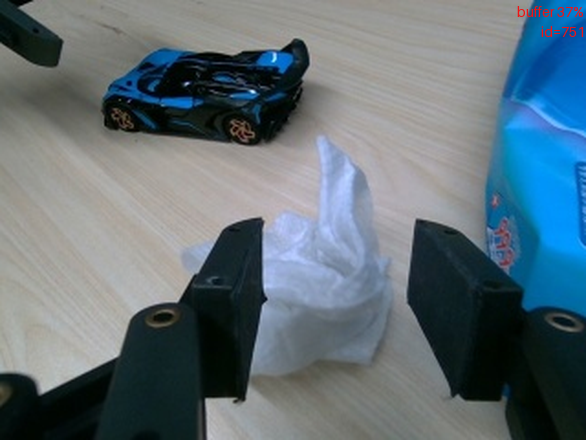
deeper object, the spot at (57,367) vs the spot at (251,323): the spot at (57,367)
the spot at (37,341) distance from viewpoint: 18 cm
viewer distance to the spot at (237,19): 37 cm
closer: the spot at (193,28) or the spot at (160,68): the spot at (160,68)
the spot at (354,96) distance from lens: 26 cm
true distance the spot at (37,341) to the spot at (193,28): 30 cm
